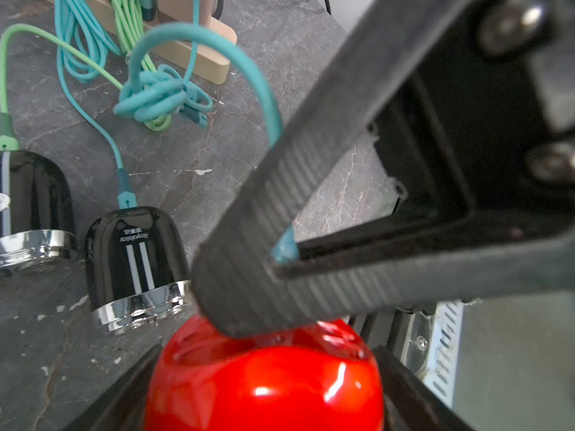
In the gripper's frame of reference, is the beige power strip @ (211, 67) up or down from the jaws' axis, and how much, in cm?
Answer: It's 10.0 cm up.
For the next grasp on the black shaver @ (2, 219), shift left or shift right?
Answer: For the black shaver @ (2, 219), it's left.
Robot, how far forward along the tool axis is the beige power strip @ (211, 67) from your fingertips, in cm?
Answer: 22.2 cm along the approach axis.
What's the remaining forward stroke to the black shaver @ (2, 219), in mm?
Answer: 49 mm in the pointing direction.
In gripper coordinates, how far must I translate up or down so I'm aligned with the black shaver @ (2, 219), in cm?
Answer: The gripper should go 2.9 cm up.
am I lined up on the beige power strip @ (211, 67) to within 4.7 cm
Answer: No.
